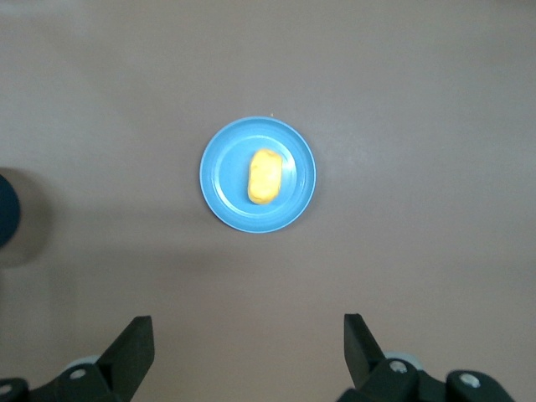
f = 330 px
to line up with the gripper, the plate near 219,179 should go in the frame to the right.
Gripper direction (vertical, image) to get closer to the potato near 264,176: up.
